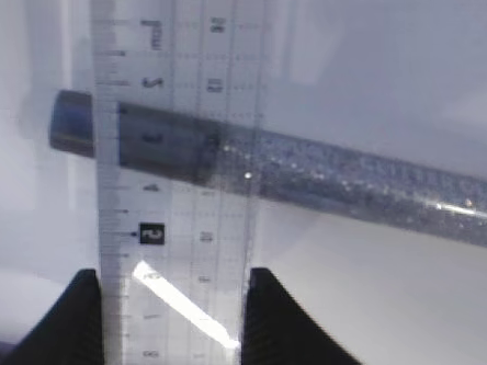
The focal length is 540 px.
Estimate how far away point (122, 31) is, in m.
0.086
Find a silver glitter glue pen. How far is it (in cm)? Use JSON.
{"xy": [318, 175], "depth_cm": 11.5}
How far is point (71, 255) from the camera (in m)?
0.134
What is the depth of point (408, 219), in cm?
11.8
